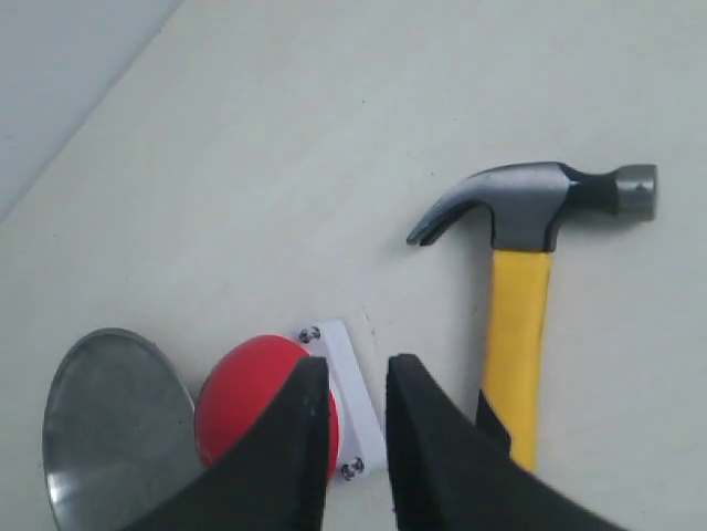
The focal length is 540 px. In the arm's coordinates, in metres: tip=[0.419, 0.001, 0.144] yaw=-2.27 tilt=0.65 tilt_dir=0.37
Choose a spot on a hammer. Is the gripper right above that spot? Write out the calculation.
Hammer: pixel (528, 198)
Spot straight below the gripper: (529, 308)
Offset right in the image: about -0.002 m
Offset up in the image: about 0.048 m
Image right, in the arm's axes = (cos(yaw), sin(yaw)) = (cos(-2.27), sin(-2.27)) = (-0.644, -0.765)
Image up, in the arm's axes = (-sin(yaw), cos(yaw)) = (0.765, -0.644)
Move = offset right * image right + offset up * image up = -0.002 * (-0.644, -0.765) + 0.048 * (0.765, -0.644) = (0.038, -0.029) m
Target = tip + move = (0.419, 0.001) + (0.038, -0.029) = (0.457, -0.028) m
Distance to move = sqrt(0.038^2 + (-0.029)^2) = 0.048 m
Lined up (within 0.02 m)? 0.048 >= 0.02, so no
